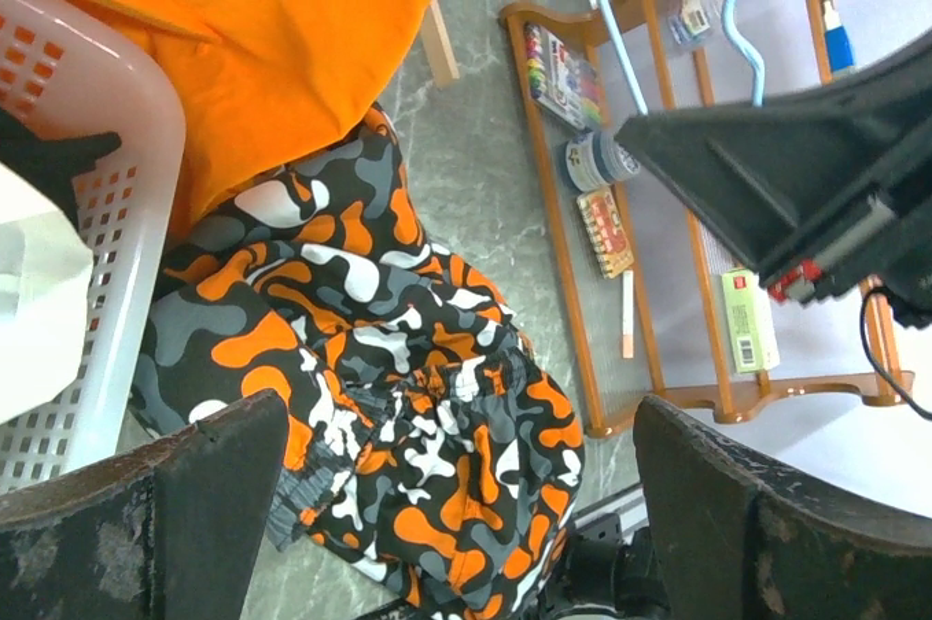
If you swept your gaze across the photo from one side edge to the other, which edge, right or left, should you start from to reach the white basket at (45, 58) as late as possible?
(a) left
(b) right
b

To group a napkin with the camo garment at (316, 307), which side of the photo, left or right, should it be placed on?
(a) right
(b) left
b

